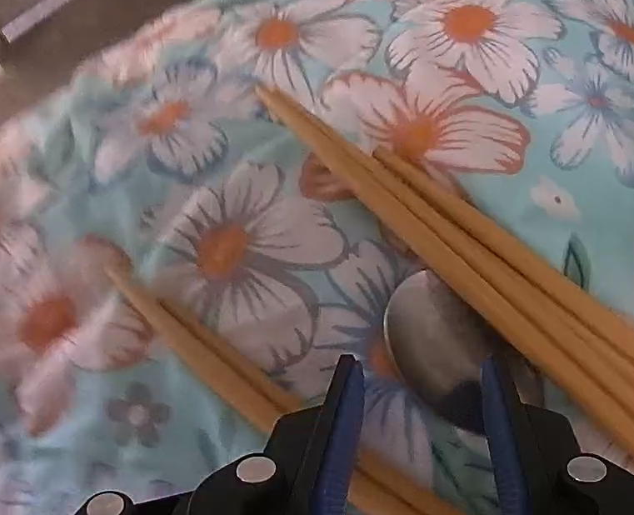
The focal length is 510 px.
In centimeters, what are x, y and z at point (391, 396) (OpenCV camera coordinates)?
(1.8, 3.5, 12.6)

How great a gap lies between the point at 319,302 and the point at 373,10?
127 millimetres

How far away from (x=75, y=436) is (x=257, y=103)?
12.4cm

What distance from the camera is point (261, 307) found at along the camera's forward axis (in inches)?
5.60

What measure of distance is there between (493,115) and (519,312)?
7.0 centimetres

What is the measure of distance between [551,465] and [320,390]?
66mm

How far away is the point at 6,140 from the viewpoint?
0.21 metres

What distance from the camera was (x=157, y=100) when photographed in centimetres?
19.0

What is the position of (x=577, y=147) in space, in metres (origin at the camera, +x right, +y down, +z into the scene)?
(0.082, -0.036, 0.145)

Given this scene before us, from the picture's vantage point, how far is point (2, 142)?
21.4cm

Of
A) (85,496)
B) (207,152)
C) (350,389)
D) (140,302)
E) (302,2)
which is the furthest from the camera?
(302,2)

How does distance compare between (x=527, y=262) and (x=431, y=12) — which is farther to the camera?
(x=431, y=12)

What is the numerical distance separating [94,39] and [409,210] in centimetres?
132.8

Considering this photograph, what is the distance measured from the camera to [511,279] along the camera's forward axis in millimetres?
124

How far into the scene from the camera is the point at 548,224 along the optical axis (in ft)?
0.45

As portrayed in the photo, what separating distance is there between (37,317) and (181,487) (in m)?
0.08

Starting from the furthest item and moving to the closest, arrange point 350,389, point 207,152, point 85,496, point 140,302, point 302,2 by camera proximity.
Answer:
point 302,2 > point 207,152 > point 140,302 > point 85,496 > point 350,389

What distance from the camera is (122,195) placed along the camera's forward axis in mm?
170

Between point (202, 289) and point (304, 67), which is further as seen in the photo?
point (304, 67)

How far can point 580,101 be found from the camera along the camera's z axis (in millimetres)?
152

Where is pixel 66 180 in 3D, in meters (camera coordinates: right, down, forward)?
(-0.099, -0.029, 0.181)

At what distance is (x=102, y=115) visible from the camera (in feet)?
0.64

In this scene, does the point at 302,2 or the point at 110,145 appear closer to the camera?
the point at 110,145
